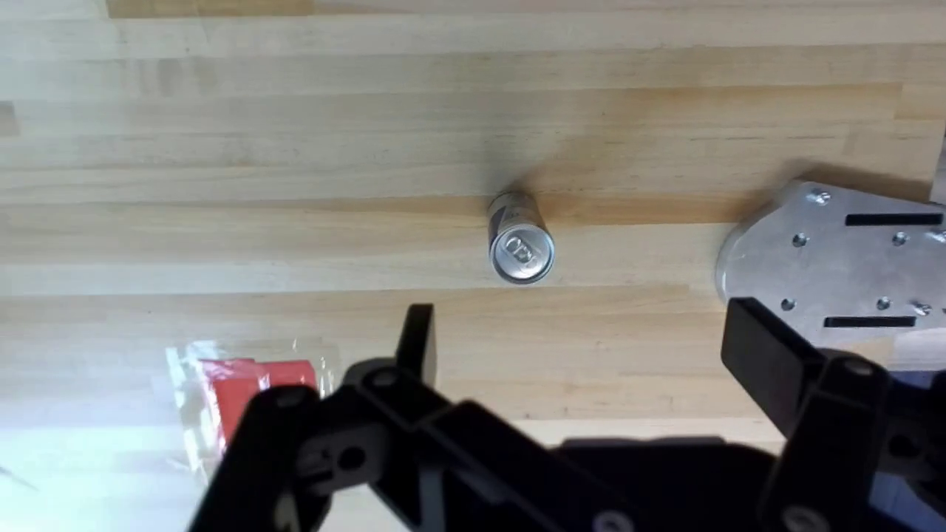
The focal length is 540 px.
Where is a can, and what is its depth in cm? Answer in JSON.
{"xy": [520, 239], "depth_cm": 43.5}
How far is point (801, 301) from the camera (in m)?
0.567
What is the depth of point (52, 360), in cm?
61.9
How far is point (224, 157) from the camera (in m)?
0.539
